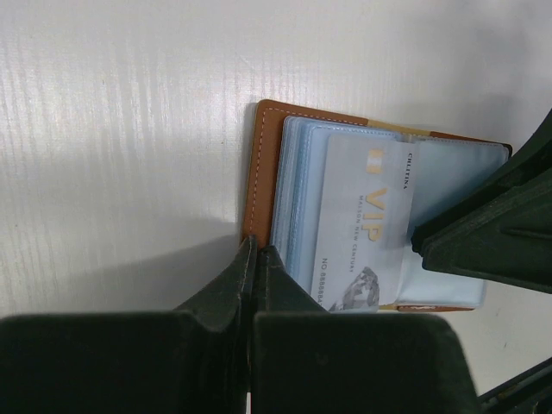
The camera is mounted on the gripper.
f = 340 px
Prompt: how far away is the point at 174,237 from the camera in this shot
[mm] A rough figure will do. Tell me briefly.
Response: Depth: 141 mm.

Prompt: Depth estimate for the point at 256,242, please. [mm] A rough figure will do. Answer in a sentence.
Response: It's 146 mm away.

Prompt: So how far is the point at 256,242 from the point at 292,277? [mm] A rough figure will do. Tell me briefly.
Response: Somewhere around 25 mm.

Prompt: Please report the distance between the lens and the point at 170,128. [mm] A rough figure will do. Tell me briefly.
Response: 134 mm, roughly.

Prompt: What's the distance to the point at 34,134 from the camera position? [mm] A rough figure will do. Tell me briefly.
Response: 114 mm from the camera.

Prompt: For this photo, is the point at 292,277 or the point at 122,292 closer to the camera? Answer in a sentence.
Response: Pretty sure it's the point at 122,292.

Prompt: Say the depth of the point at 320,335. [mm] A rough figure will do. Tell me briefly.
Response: About 32 mm from the camera.

